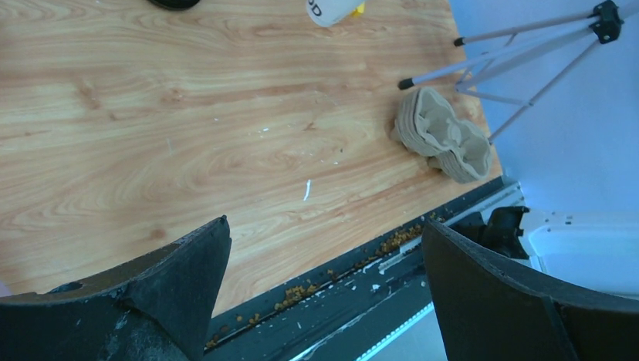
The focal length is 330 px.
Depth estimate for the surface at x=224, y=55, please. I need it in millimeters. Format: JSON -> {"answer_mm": 468}
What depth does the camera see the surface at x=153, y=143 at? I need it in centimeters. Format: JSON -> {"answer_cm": 40.0}
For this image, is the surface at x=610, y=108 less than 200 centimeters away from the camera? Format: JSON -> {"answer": true}
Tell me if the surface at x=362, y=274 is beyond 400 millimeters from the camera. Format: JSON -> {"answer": true}
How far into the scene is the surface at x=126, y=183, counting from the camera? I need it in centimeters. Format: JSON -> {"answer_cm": 37.7}
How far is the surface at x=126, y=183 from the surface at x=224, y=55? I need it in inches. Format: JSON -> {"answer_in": 8.5}
